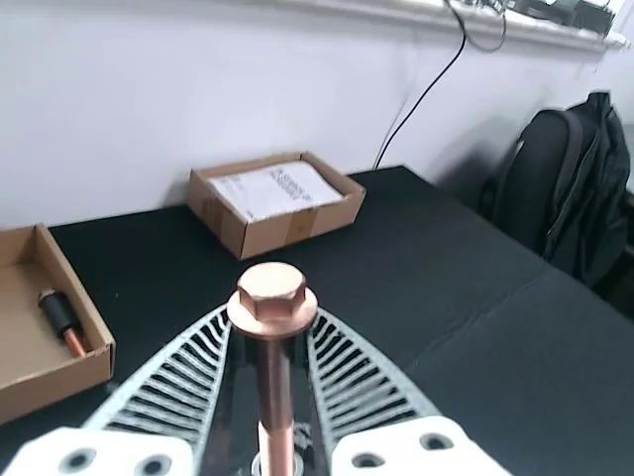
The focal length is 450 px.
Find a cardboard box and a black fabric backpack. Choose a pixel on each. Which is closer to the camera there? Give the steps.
Cardboard box: pixel (248, 240), depth ~ 45.0 cm
Black fabric backpack: pixel (556, 195), depth ~ 88.0 cm
Depths: 45.0 < 88.0
Answer: cardboard box
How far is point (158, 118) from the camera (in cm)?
44.4
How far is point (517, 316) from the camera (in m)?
0.544
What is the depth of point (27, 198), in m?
0.414
